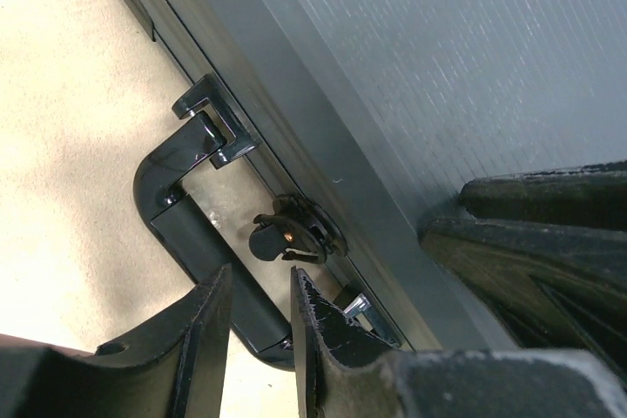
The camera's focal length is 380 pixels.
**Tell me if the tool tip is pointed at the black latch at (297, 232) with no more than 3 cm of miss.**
Yes

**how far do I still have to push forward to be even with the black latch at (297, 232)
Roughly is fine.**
2 cm

